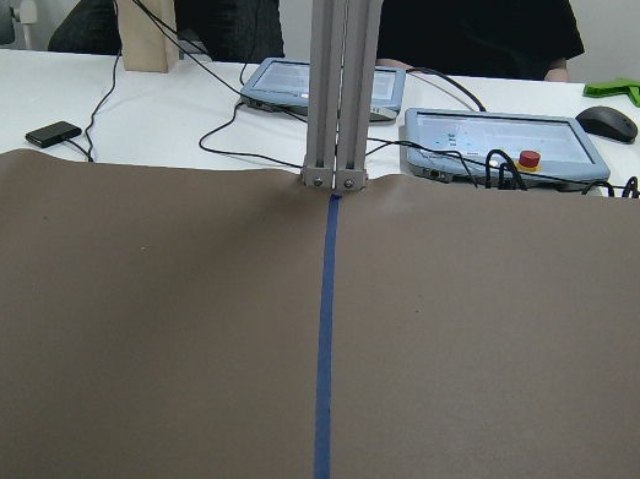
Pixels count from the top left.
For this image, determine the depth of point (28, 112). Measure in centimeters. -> 100.1
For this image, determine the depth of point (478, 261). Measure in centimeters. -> 52.2
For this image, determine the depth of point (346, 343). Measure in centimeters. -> 42.9
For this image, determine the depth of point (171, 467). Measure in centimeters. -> 33.8
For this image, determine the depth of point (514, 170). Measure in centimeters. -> 66.2
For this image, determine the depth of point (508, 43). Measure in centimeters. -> 142.8
